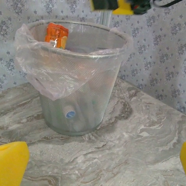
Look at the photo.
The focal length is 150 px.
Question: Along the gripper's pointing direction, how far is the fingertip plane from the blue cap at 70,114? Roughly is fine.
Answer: The axial distance from the jaws to the blue cap at 70,114 is 27 cm.

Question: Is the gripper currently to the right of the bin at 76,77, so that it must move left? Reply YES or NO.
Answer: YES

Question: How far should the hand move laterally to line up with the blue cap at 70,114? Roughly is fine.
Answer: Taken left-right from the claw, the blue cap at 70,114 is located 9 cm to the left.

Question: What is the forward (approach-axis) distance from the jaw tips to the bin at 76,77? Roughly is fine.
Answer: For the fingertips to be even with the bin at 76,77, the arm must advance 24 cm.

